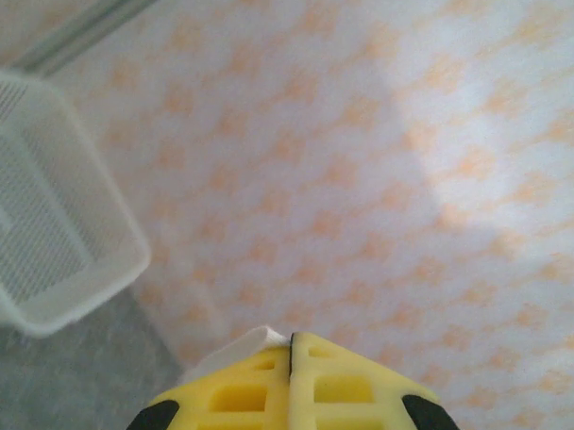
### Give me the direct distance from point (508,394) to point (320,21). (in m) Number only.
0.713

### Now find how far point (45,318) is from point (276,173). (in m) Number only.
0.373

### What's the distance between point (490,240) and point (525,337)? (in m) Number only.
0.193

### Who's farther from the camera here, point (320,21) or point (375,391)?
point (320,21)

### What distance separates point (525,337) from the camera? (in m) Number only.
0.626

